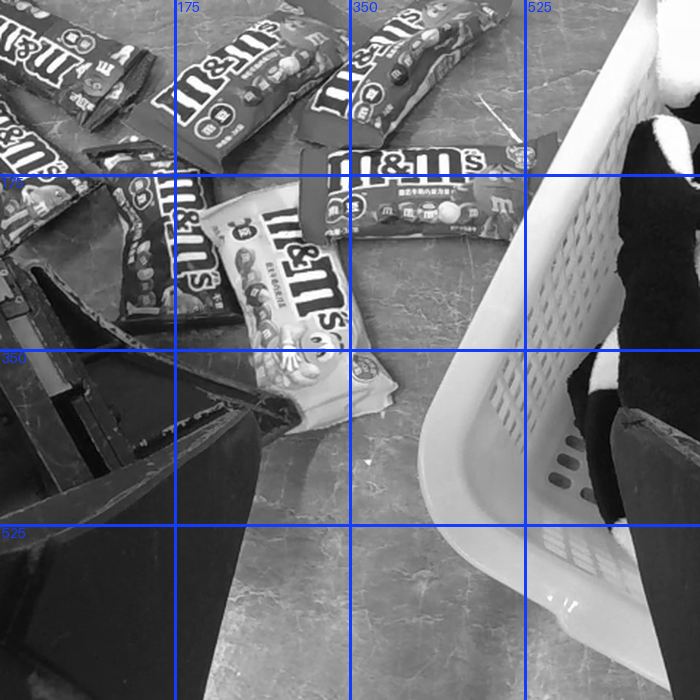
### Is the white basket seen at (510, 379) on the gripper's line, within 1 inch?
No.

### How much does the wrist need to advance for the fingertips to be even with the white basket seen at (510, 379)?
2.0 inches.

